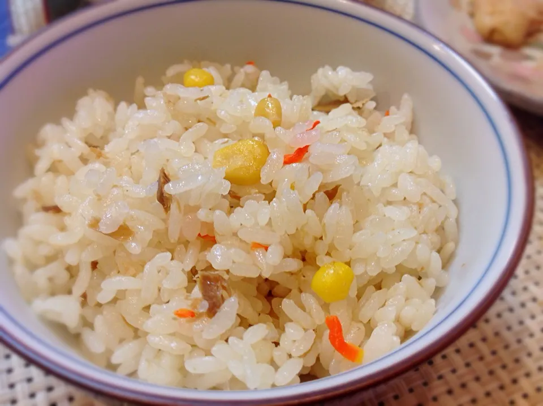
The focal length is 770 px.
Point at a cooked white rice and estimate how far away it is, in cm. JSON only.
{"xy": [272, 214], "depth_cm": 16.5}
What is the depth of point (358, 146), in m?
0.185
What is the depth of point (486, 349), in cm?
18.8
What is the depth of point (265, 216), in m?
0.165
